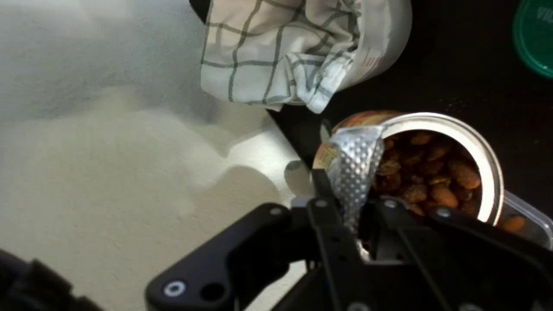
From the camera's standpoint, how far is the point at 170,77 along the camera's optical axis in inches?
16.20

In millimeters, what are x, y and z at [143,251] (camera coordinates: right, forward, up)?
(-117, 274, -82)

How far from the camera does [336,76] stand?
0.224 metres

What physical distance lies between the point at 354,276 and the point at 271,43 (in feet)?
0.746

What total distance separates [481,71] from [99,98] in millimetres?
372

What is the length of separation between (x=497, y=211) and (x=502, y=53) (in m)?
0.160

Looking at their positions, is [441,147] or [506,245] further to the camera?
[441,147]

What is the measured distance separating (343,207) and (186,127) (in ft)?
0.924

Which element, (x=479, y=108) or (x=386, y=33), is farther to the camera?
(x=479, y=108)

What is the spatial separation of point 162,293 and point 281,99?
182mm

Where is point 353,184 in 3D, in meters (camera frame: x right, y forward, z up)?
(0.032, 0.139, -0.012)

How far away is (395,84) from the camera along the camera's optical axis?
325 mm

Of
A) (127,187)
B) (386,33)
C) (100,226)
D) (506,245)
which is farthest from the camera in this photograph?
(127,187)

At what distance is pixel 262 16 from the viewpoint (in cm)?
28.3

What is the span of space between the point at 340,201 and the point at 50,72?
341mm

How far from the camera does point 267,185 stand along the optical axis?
1.266 ft

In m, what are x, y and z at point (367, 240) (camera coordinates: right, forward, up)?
(0.038, 0.135, -0.036)

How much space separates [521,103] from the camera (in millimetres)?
257

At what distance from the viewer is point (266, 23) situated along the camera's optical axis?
0.285 metres

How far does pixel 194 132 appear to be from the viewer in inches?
14.89

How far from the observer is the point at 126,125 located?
0.338 metres

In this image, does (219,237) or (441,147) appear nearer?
(219,237)

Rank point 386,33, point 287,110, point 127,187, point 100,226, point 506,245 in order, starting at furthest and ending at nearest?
point 287,110 > point 127,187 > point 100,226 > point 386,33 > point 506,245
